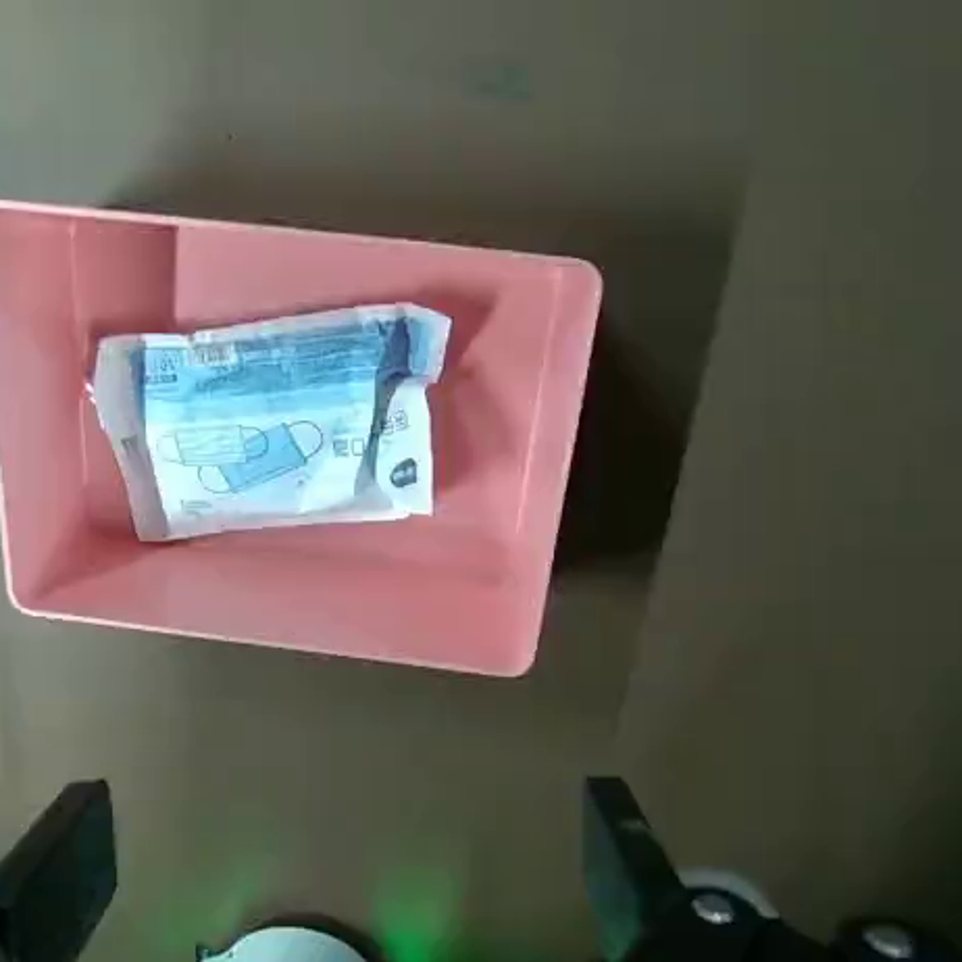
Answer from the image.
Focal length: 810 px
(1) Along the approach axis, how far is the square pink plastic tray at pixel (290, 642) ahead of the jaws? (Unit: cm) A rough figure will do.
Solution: About 32 centimeters.
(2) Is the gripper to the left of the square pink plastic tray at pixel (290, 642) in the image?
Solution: No
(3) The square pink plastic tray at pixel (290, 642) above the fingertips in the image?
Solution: Yes.
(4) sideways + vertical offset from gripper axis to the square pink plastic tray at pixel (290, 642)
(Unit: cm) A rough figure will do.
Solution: Left: 6 centimeters; down: 7 centimeters.
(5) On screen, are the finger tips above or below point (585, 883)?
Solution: Above.
